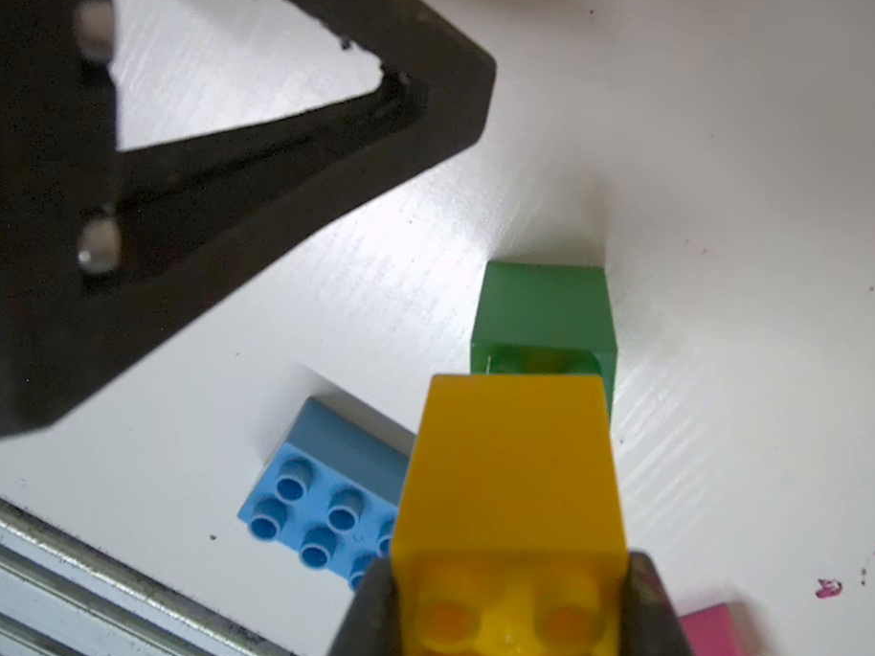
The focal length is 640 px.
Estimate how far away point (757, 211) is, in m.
0.164
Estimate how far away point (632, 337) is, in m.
0.178
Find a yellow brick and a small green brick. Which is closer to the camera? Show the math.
Yellow brick: at (511, 552), depth ≈ 8.4 cm
Small green brick: at (543, 308), depth ≈ 15.1 cm
Comparison: 8.4 < 15.1
Answer: yellow brick
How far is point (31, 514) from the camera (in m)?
0.208
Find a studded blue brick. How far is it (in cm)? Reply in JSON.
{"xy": [320, 508], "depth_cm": 18.1}
